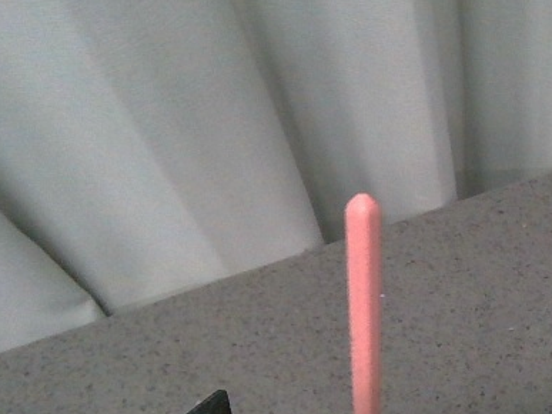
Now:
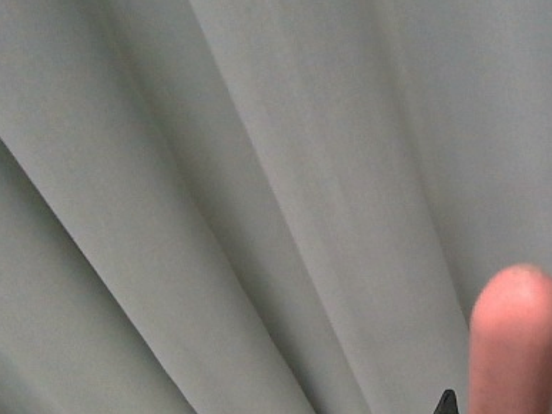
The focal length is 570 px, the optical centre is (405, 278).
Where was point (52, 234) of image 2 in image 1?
out of view
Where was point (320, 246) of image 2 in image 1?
out of view
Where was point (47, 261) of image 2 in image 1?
out of view
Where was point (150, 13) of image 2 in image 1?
out of view
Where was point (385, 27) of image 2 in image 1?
out of view
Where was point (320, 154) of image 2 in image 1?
out of view
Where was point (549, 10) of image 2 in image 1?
out of view
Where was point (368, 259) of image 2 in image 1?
out of view
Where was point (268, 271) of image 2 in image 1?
out of view
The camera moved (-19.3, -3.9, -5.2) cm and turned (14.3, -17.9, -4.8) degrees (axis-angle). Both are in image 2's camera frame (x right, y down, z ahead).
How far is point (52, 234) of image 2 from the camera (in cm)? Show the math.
Same point in image 1: out of view, so can't triangulate
Depth ≈ 36.2 cm
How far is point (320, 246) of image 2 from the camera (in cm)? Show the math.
Same point in image 1: out of view, so can't triangulate
Depth ≈ 34.5 cm
